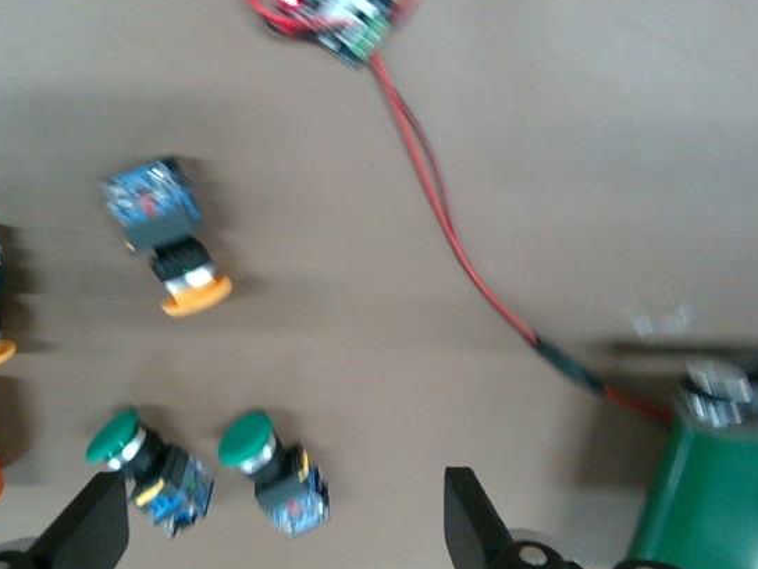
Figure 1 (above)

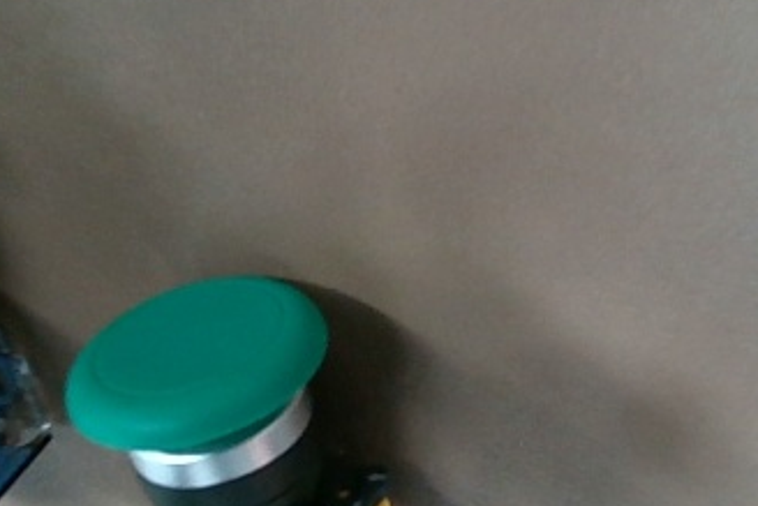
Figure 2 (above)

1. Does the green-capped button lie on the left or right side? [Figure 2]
left
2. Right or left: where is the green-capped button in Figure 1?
left
